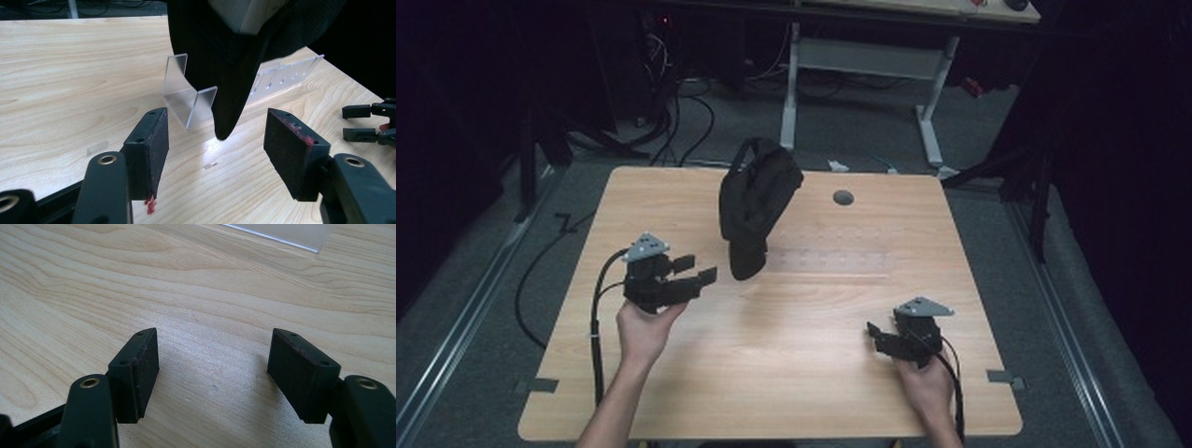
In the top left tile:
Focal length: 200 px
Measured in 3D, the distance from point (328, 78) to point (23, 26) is 59.6 cm.
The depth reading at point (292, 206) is 22.9 cm.
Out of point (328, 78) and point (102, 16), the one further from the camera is point (102, 16).
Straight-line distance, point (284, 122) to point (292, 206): 19.0 cm.
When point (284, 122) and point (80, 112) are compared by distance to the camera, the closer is point (284, 122).
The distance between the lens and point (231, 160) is 25.0 cm.
